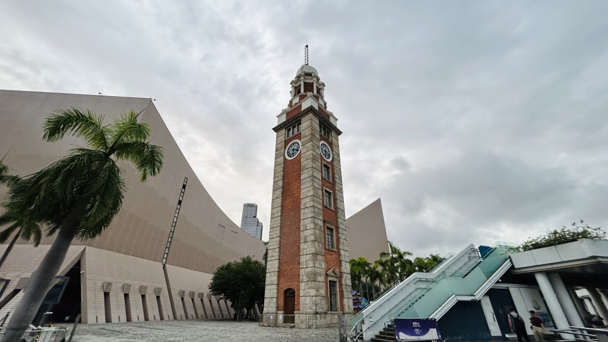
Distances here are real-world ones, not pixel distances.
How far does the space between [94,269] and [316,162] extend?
19744 millimetres

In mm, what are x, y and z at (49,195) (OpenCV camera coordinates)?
(-6109, 592, 6328)

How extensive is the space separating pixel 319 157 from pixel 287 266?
8.37 metres

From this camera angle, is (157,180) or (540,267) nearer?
(540,267)

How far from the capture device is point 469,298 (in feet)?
37.9

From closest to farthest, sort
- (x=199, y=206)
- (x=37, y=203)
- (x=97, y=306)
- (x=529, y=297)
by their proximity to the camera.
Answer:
(x=37, y=203), (x=529, y=297), (x=97, y=306), (x=199, y=206)

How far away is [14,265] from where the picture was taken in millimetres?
19672

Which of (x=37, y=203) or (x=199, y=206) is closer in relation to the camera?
(x=37, y=203)

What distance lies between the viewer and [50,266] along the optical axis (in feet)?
20.5

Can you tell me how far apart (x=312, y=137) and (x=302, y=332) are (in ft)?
43.2

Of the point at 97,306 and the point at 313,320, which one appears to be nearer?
the point at 313,320

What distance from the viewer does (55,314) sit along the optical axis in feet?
74.8

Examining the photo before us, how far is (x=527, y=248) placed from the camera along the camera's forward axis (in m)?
14.2

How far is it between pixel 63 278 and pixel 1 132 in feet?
84.5

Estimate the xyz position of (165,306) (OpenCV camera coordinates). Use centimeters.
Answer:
(-1412, 1382, 2684)

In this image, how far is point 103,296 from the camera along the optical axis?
2045 centimetres

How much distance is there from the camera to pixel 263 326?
17.0 metres

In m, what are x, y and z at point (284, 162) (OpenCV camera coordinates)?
(-1.66, -0.72, 21.95)

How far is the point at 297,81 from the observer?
26.6 meters

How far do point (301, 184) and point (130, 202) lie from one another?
61.1 feet

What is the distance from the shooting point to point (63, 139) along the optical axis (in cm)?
2555

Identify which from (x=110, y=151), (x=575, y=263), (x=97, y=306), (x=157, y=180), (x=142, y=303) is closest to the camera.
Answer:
(x=110, y=151)

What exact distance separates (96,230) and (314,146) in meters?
15.0
